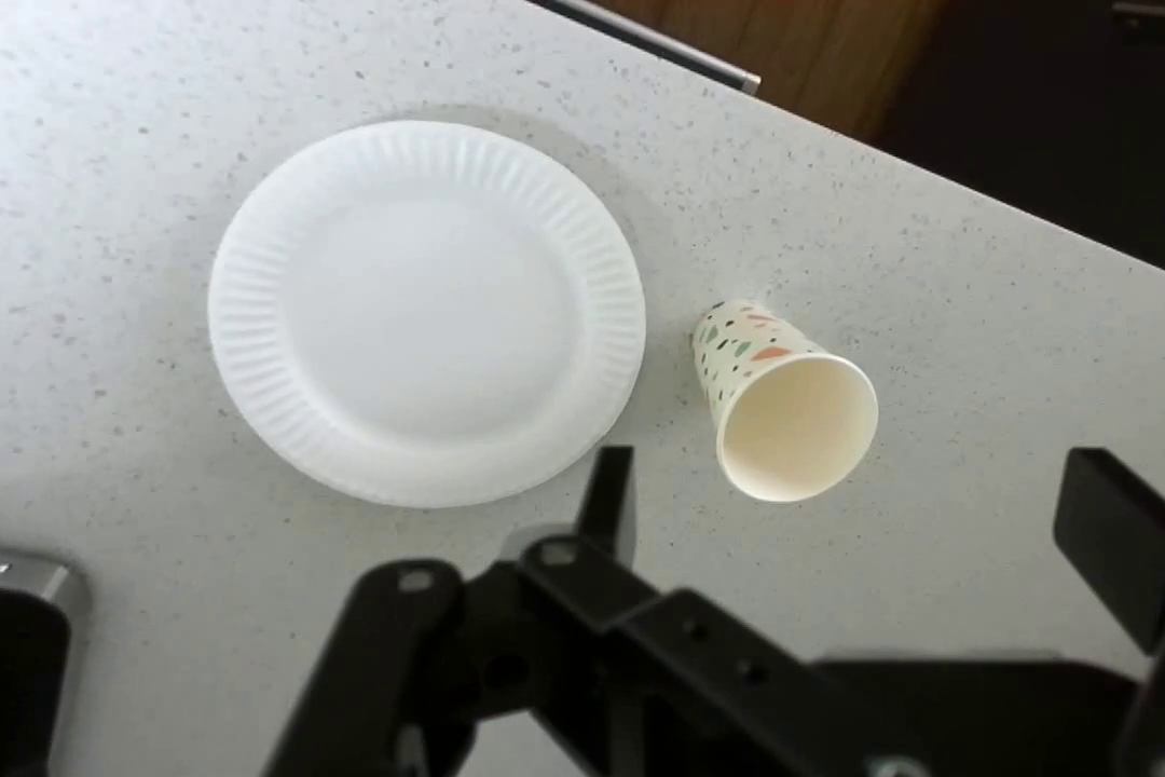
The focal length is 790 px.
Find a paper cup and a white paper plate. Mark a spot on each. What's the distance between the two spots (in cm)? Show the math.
Paper cup: pixel (799, 427), depth ≈ 42.6 cm
White paper plate: pixel (430, 313), depth ≈ 42.3 cm
Gap across the image ≈ 20.7 cm
Depth gap = 42.6 - 42.3 = 0.3 cm
Straight-line distance = √(gap across the image² + depth gap²) = √(20.7² + 0.3²) = 20.7 cm
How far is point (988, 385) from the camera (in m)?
0.558
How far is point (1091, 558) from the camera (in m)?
0.148
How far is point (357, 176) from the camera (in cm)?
37.6
